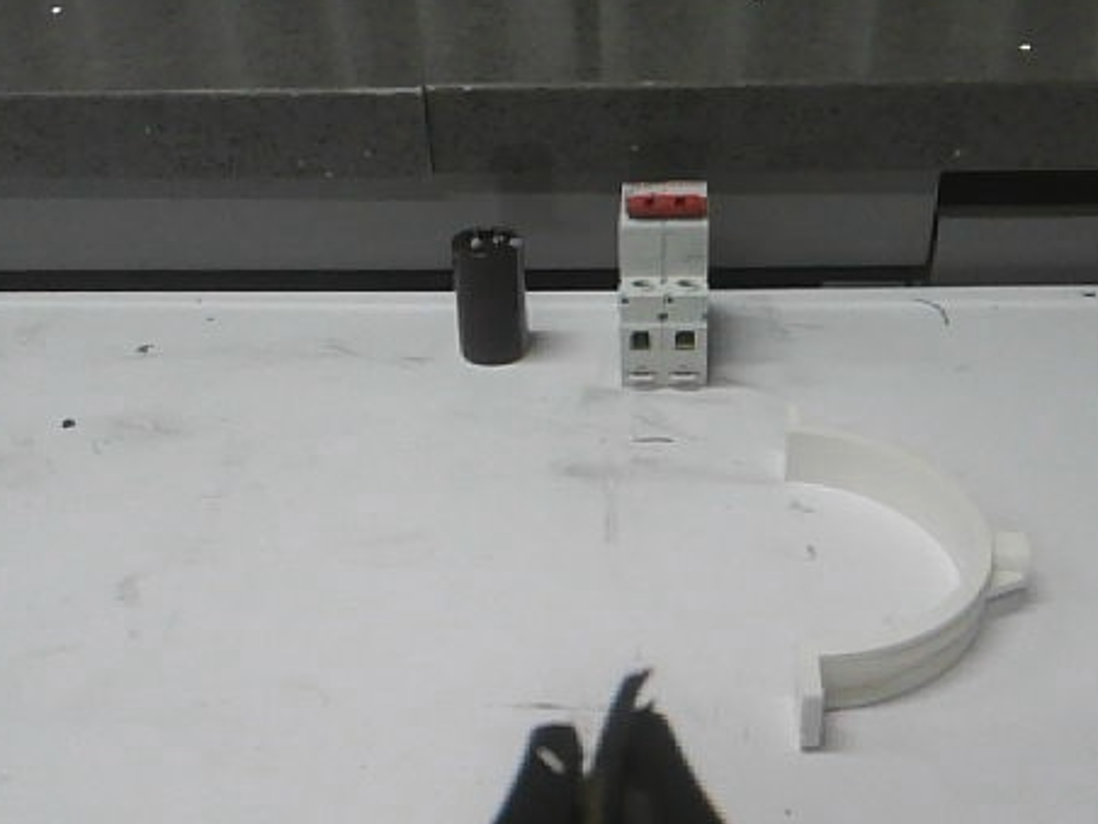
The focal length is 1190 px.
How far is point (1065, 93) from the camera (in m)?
0.495
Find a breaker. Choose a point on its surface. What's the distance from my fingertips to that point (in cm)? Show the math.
Where the fingertips would meet: at (613, 813), depth ≈ 11.7 cm
Breaker: at (664, 219), depth ≈ 46.5 cm
Ahead = object depth - fingertip depth = 46.5 - 11.7 = 34.8 cm
Right of the fingertips ≈ 2.9 cm
Down from the fingertips ≈ -13.5 cm
Straight-line distance = √(ahead² + right² + down²) = √(34.8² + 2.9² + (-13.5)²) = 37.4 cm
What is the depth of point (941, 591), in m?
0.378
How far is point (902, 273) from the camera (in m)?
0.565
